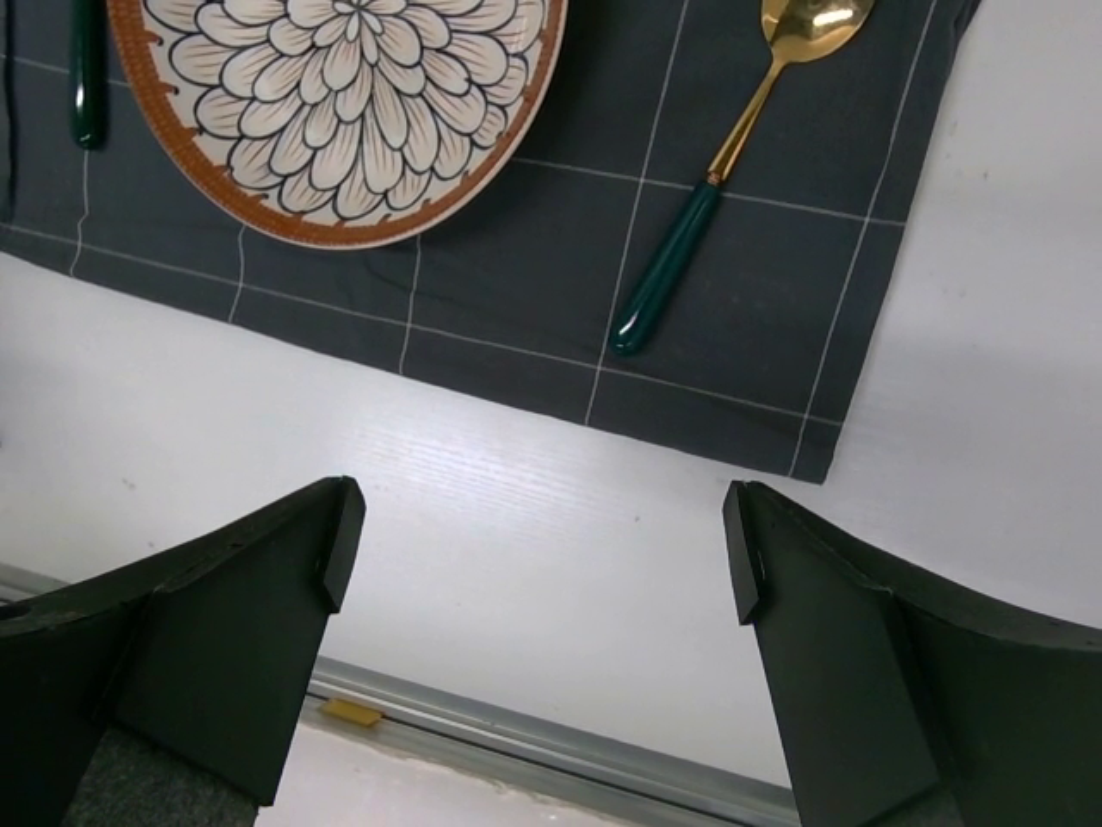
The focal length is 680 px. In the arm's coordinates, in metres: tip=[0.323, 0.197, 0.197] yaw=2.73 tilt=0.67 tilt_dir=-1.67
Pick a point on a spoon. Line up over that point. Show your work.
Spoon: pixel (804, 30)
Where the gripper would land: (646, 364)
Offset right in the picture: about 0.060 m
Offset up in the picture: about 0.137 m
Picture right, in the arm's axes = (cos(yaw), sin(yaw)) = (cos(2.73), sin(2.73)) = (-0.916, 0.400)
Picture up, in the arm's axes = (-sin(yaw), cos(yaw)) = (-0.400, -0.916)
Move = offset right * picture right + offset up * picture up = 0.060 * (-0.916, 0.400) + 0.137 * (-0.400, -0.916) = (-0.110, -0.101) m
Goal = tip + move = (0.323, 0.197) + (-0.110, -0.101) = (0.213, 0.096) m
Length of the move = sqrt((-0.110)^2 + (-0.101)^2) = 0.149 m
Lined up already (within 0.02 m)? 0.149 >= 0.02, so no
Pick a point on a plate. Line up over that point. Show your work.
Plate: pixel (334, 121)
Where the gripper would land: (646, 364)
Offset right in the picture: about -0.146 m
Offset up in the picture: about 0.111 m
Picture right, in the arm's axes = (cos(yaw), sin(yaw)) = (cos(2.73), sin(2.73)) = (-0.916, 0.400)
Picture up, in the arm's axes = (-sin(yaw), cos(yaw)) = (-0.400, -0.916)
Move = offset right * picture right + offset up * picture up = -0.146 * (-0.916, 0.400) + 0.111 * (-0.400, -0.916) = (0.089, -0.160) m
Goal = tip + move = (0.323, 0.197) + (0.089, -0.160) = (0.412, 0.037) m
Length of the move = sqrt(0.089^2 + (-0.160)^2) = 0.183 m
Lined up already (within 0.02 m)? 0.183 >= 0.02, so no
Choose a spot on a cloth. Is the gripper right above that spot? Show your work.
Cloth: pixel (491, 305)
Where the gripper would land: (646, 364)
Offset right in the picture: about -0.076 m
Offset up in the picture: about 0.026 m
Picture right, in the arm's axes = (cos(yaw), sin(yaw)) = (cos(2.73), sin(2.73)) = (-0.916, 0.400)
Picture up, in the arm's axes = (-sin(yaw), cos(yaw)) = (-0.400, -0.916)
Move = offset right * picture right + offset up * picture up = -0.076 * (-0.916, 0.400) + 0.026 * (-0.400, -0.916) = (0.059, -0.054) m
Goal = tip + move = (0.323, 0.197) + (0.059, -0.054) = (0.382, 0.143) m
Length of the move = sqrt(0.059^2 + (-0.054)^2) = 0.080 m
Lined up (within 0.02 m)? 0.080 >= 0.02, so no
